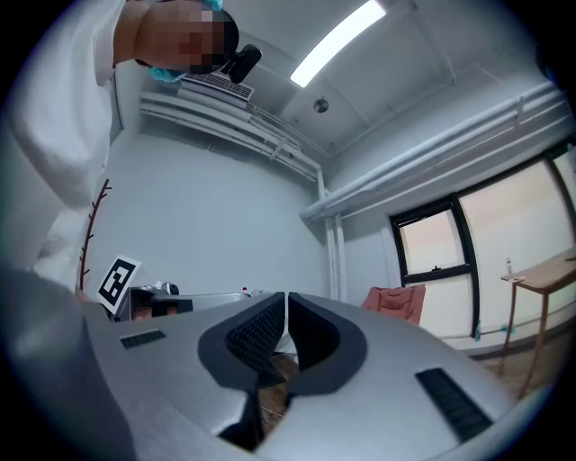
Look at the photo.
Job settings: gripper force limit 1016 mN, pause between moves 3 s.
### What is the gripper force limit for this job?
The gripper force limit is 1016 mN.

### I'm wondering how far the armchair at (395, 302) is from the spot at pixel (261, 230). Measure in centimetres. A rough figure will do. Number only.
169

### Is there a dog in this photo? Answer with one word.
No

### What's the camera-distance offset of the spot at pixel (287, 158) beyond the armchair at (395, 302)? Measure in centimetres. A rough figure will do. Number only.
90

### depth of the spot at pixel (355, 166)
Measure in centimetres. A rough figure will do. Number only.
183

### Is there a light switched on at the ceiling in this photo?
Yes, it's on

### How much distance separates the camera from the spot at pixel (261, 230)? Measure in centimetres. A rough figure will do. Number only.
169

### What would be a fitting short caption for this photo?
Gripper's fisheye view of a pale room

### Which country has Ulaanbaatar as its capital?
Mongolia

